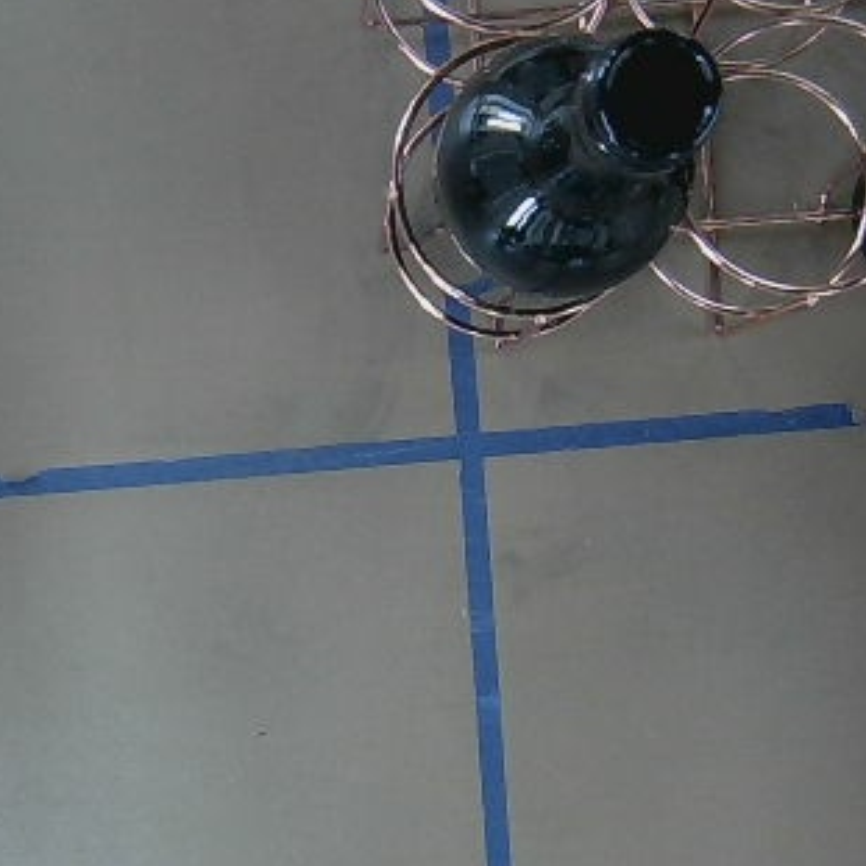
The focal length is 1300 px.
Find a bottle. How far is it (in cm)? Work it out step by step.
Position in the image: (549, 107)
Edges: (446, 115), (685, 192)
Apparent span = √((685 - 446)² + (192 - 115)²) = 251 px
Actual span ≈ 6.9 cm
Distance = focal length · actual span / apparent span = 1300 · 6.9 / 251 = 35.7 cm
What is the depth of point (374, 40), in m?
0.51
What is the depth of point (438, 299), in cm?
51.2
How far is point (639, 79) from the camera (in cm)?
26.2
